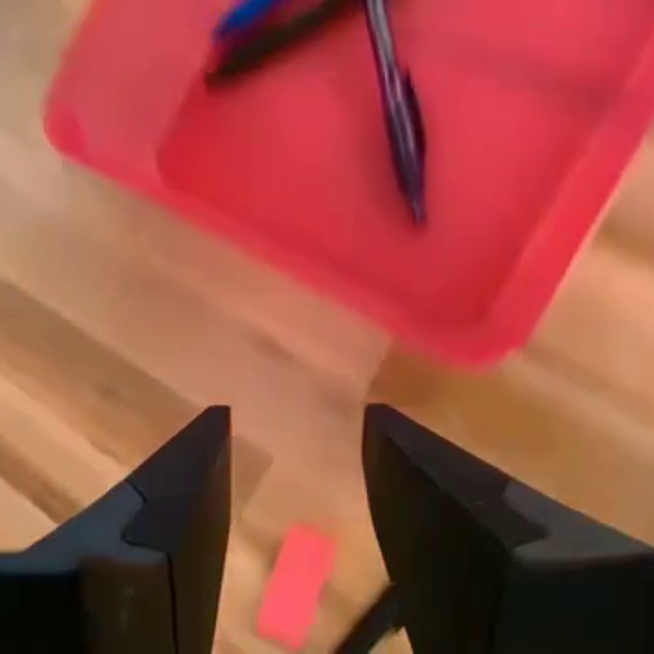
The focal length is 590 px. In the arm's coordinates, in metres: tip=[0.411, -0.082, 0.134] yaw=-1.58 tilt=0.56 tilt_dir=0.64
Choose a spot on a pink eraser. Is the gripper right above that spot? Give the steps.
Pink eraser: at (302, 569)
Going straight down, the gripper lands at: (395, 400)
Error right in the image ≈ -0.038 m
Error up in the image ≈ -0.071 m
Image right, in the arm's axes = (cos(yaw), sin(yaw)) = (cos(-1.58), sin(-1.58)) = (-0.009, -1.000)
Image up, in the arm's axes = (-sin(yaw), cos(yaw)) = (1.000, -0.009)
Move = error right * image right + error up * image up = -0.038 * (-0.009, -1.000) + (-0.071) * (1.000, -0.009) = (-0.071, 0.039) m
Goal = tip + move = (0.411, -0.082) + (-0.071, 0.039) = (0.340, -0.043) m
Length of the move = sqrt((-0.071)^2 + 0.039^2) = 0.081 m
Lined up (within 0.02 m)? 0.081 >= 0.02, so no
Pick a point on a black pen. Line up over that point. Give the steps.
Black pen: at (400, 99)
Going straight down, the gripper lands at: (395, 400)
Error right in the image ≈ 0.006 m
Error up in the image ≈ 0.119 m
Image right, in the arm's axes = (cos(yaw), sin(yaw)) = (cos(-1.58), sin(-1.58)) = (-0.009, -1.000)
Image up, in the arm's axes = (-sin(yaw), cos(yaw)) = (1.000, -0.009)
Move = error right * image right + error up * image up = 0.006 * (-0.009, -1.000) + 0.119 * (1.000, -0.009) = (0.119, -0.007) m
Goal = tip + move = (0.411, -0.082) + (0.119, -0.007) = (0.530, -0.089) m
Length of the move = sqrt(0.119^2 + (-0.007)^2) = 0.119 m
Lined up already (within 0.02 m)? 0.119 >= 0.02, so no
